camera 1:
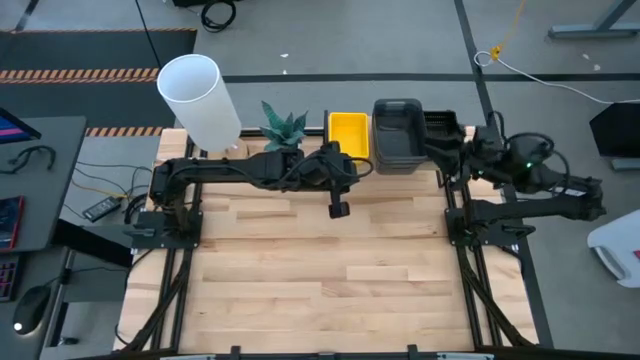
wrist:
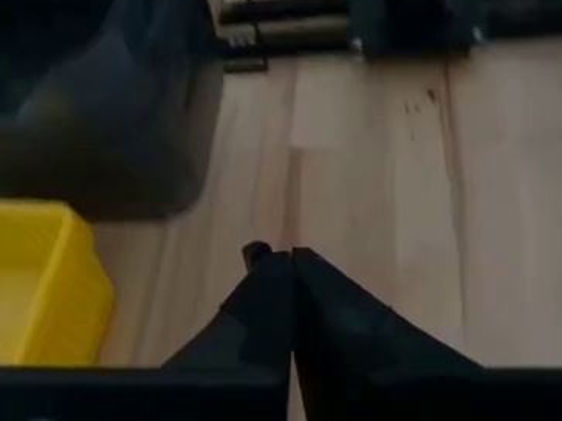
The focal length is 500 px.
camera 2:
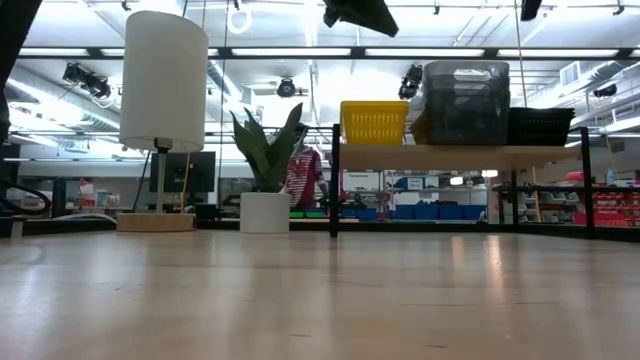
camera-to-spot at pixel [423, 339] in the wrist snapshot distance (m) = 0.069
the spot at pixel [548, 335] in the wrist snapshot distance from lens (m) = 0.364
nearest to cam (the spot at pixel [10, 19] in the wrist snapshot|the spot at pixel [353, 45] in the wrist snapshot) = spot at pixel [10, 19] in the wrist snapshot
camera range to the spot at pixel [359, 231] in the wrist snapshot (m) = 0.428
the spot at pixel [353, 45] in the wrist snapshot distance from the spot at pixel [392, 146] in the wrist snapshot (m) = 0.116
